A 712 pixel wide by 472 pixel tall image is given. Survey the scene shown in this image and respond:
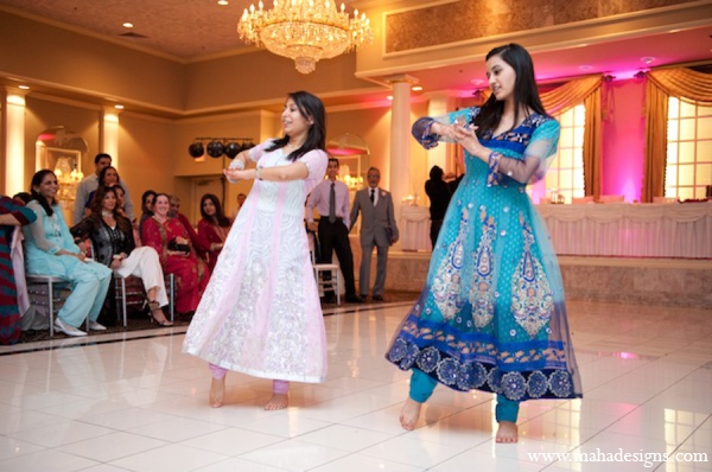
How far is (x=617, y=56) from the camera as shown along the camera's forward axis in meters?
10.6

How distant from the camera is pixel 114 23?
42.9 ft

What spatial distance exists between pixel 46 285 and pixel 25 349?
0.90m

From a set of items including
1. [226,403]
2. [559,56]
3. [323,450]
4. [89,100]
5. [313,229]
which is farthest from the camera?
[89,100]

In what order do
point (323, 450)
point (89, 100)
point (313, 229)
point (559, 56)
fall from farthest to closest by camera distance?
point (89, 100) > point (559, 56) > point (313, 229) > point (323, 450)

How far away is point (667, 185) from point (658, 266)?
119 inches

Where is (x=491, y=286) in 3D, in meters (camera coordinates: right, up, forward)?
(0.52, -0.19, 2.77)

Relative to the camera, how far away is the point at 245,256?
325cm

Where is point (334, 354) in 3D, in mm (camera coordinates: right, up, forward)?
(-148, -797, 4867)

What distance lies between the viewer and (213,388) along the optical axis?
3.28 metres

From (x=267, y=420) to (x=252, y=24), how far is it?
292 inches

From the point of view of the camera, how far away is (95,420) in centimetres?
300

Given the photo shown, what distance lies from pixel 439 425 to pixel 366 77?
9436 mm

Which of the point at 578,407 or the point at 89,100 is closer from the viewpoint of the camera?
the point at 578,407

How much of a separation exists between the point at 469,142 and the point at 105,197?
4389 millimetres

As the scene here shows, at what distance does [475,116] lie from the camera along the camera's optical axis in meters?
3.07

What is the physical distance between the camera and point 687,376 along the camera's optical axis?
425 centimetres

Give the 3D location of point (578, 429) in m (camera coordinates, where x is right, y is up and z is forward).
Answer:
(0.92, -0.81, 3.00)

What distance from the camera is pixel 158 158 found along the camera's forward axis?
1614 cm

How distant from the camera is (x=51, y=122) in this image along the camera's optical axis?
45.6 ft

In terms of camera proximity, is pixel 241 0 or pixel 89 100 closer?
pixel 241 0

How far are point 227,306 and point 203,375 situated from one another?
1.03 m

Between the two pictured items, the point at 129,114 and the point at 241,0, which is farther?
the point at 129,114
